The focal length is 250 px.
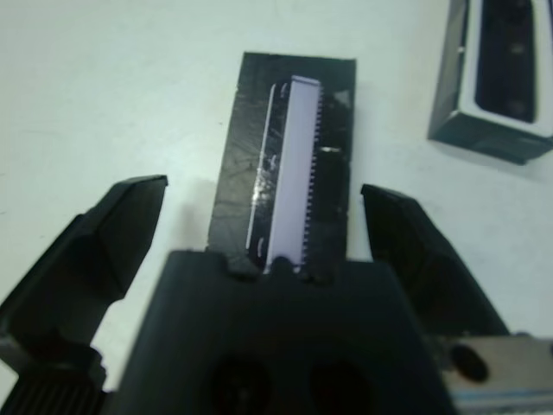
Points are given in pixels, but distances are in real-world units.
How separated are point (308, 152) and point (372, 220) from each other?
3.8 centimetres

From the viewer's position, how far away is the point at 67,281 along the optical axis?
0.066m

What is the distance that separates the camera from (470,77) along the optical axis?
0.109 metres

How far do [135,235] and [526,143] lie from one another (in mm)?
167

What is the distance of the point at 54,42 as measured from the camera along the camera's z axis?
0.169 metres

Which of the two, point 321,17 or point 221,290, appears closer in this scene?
point 221,290

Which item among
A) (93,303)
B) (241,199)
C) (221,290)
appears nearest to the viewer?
(221,290)

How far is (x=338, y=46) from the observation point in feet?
0.465

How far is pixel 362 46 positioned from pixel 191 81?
9.8 centimetres

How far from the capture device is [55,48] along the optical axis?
6.58 inches

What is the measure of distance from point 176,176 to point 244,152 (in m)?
0.046

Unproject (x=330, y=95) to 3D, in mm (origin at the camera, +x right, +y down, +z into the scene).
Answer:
(31, -51, 114)

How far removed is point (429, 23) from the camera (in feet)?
0.458

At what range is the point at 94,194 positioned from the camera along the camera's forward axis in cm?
13.9

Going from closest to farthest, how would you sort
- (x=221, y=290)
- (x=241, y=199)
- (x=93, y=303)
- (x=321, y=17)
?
(x=221, y=290)
(x=93, y=303)
(x=241, y=199)
(x=321, y=17)

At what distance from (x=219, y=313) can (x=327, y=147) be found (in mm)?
85

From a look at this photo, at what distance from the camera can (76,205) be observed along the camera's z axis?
0.139m

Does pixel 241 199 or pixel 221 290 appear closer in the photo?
pixel 221 290

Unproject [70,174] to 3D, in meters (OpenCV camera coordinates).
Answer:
(-0.108, -0.020, 0.144)

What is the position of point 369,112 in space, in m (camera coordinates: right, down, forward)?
(0.056, -0.050, 0.132)

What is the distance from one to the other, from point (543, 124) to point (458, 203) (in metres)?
0.045

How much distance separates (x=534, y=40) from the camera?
0.113 m

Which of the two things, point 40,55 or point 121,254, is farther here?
point 40,55
